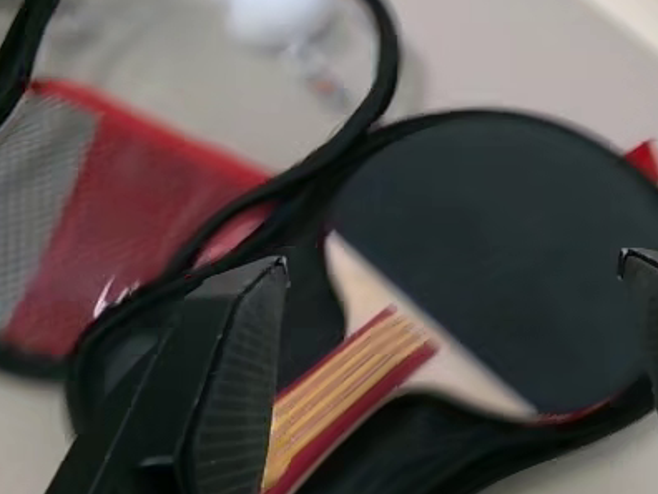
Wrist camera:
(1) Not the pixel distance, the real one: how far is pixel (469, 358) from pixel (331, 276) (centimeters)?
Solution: About 6.0 cm.
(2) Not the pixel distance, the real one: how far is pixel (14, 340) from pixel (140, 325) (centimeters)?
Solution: About 4.5 cm.
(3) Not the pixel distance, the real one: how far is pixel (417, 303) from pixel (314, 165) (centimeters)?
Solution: About 7.6 cm.
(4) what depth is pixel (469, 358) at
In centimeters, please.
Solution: The depth is 24.0 cm.
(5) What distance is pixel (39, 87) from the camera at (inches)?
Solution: Close to 11.5 in.
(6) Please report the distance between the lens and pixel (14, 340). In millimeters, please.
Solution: The camera is 235 mm from pixel (14, 340).
